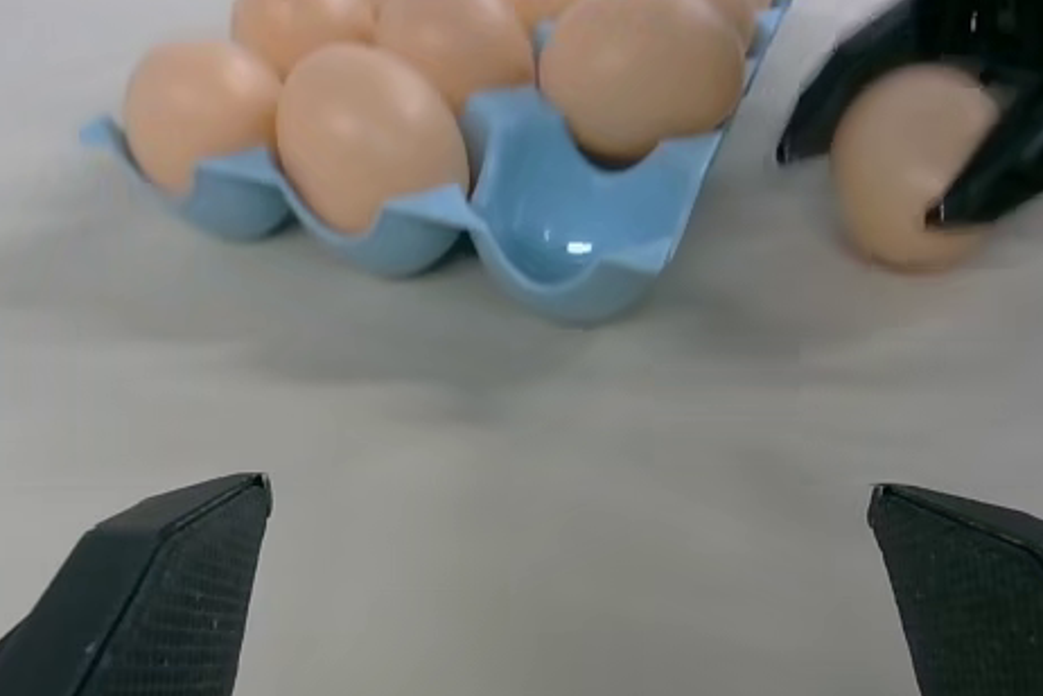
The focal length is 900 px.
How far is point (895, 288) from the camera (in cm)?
22.3
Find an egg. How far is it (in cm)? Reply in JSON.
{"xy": [366, 132], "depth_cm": 19.4}
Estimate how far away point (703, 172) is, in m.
0.20
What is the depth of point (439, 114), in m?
0.20
